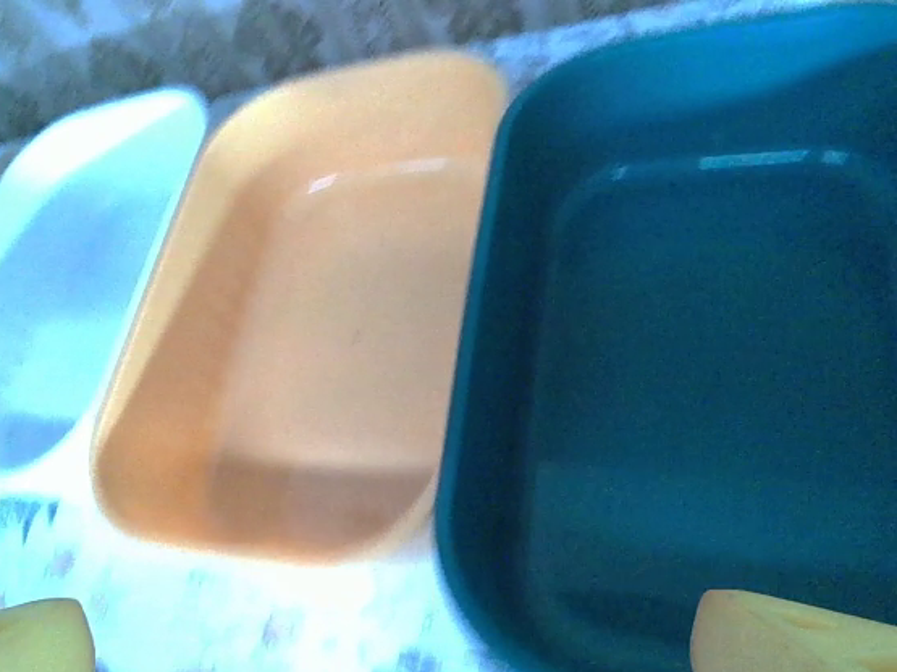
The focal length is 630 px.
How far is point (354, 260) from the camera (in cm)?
34.0
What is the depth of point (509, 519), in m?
0.237
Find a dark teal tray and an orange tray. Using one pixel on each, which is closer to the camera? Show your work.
Dark teal tray: pixel (687, 356), depth ≈ 25.0 cm
Orange tray: pixel (315, 307), depth ≈ 33.6 cm
Compare the depths: 25.0 < 33.6
Closer: dark teal tray
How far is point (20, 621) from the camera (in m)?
0.081
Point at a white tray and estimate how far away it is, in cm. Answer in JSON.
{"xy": [41, 323], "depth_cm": 41.6}
